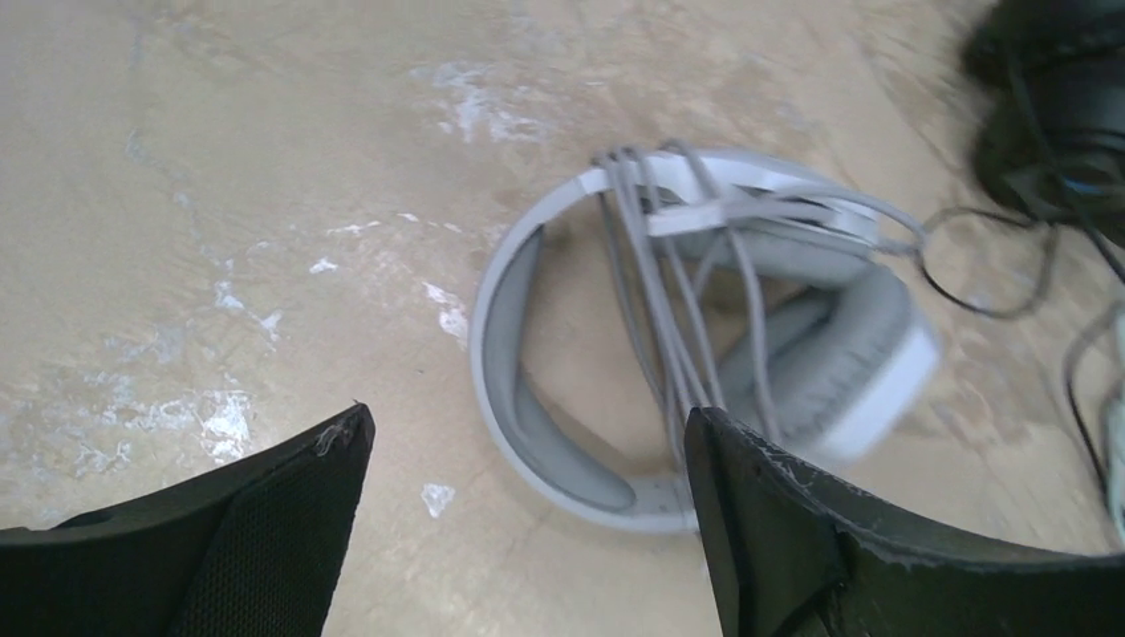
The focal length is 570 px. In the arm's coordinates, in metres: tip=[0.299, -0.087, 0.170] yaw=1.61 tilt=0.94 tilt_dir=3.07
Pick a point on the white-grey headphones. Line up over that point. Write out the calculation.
White-grey headphones: at (564, 458)
Spot straight below the gripper: (513, 403)
Error right in the picture: about 0.025 m
Error up in the picture: about -0.027 m
Picture right, in the arm's axes = (cos(yaw), sin(yaw)) = (cos(1.61), sin(1.61)) = (-0.039, 0.999)
Picture up, in the arm's axes = (-sin(yaw), cos(yaw)) = (-0.999, -0.039)
Move = error right * picture right + error up * picture up = 0.025 * (-0.039, 0.999) + (-0.027) * (-0.999, -0.039) = (0.026, 0.026) m
New position = tip + move = (0.299, -0.087) + (0.026, 0.026) = (0.325, -0.061) m
Length of the move = sqrt(0.026^2 + 0.026^2) = 0.037 m
Lined up to begin with (within 0.02 m)? 0.037 >= 0.02, so no
